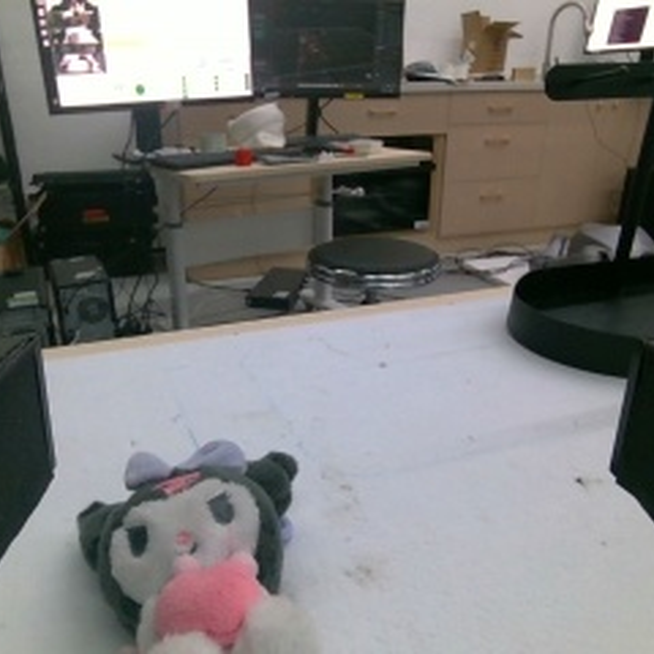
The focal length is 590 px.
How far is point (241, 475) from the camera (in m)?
0.215
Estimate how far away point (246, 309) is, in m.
2.406
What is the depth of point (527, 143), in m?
2.937
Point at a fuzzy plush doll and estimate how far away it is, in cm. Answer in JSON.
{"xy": [181, 546], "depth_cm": 18.4}
